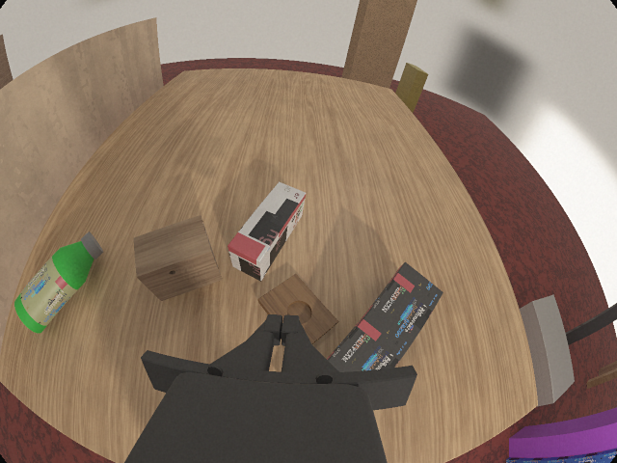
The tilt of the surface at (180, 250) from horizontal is 0 degrees.
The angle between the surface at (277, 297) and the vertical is 90 degrees.
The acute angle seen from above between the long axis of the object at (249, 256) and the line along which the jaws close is 67 degrees.
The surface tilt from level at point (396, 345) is 12 degrees.
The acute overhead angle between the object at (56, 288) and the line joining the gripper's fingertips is 56 degrees.
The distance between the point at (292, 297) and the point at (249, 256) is 0.056 meters.
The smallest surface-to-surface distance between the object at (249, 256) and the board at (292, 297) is 0.016 meters.
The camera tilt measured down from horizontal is 52 degrees.
